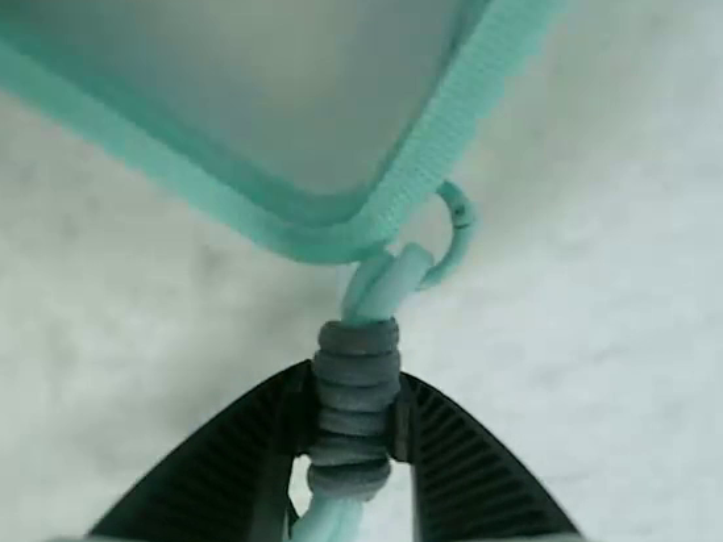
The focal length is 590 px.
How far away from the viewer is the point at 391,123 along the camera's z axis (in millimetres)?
136

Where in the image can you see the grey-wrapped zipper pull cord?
[358, 374]

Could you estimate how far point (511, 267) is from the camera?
147 millimetres

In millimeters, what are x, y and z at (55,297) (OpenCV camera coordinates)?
(-87, 8, 171)

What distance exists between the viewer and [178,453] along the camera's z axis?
0.10 meters

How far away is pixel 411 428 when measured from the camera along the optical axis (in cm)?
11.1

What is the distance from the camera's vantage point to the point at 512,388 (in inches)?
6.44

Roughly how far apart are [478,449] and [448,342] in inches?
2.34

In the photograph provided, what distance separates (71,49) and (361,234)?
80 mm

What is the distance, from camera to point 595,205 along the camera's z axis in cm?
13.6

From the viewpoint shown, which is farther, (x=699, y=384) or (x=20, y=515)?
(x=20, y=515)

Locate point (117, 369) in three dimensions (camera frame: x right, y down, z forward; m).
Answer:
(-0.073, 0.030, 0.179)

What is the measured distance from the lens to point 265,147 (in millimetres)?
143

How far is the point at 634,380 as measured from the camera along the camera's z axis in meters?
0.16

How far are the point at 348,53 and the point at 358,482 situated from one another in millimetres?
91

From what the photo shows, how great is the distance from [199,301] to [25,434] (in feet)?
0.28

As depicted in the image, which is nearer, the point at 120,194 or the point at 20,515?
the point at 120,194

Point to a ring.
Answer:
[458, 221]
